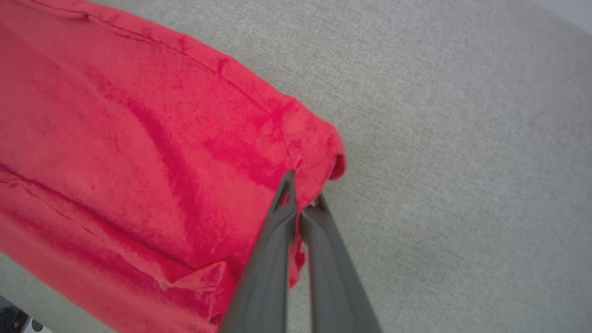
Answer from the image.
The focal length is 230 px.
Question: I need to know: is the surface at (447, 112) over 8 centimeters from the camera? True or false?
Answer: True.

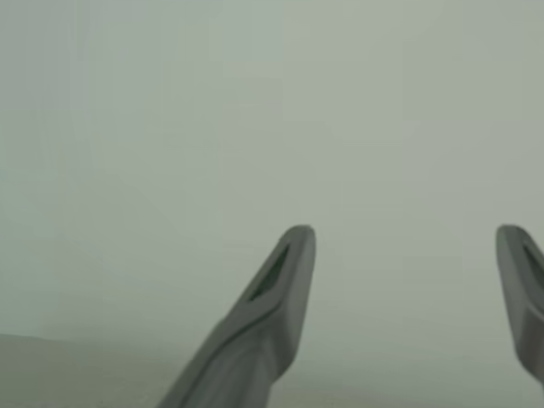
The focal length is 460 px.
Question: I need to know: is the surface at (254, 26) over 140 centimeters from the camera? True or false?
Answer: False.

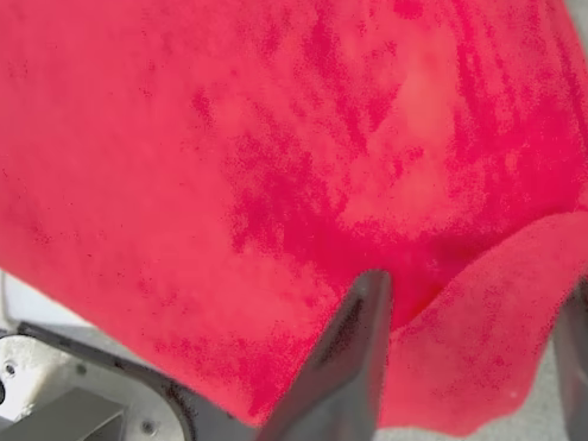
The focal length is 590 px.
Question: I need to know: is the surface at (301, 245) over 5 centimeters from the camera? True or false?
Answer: True.

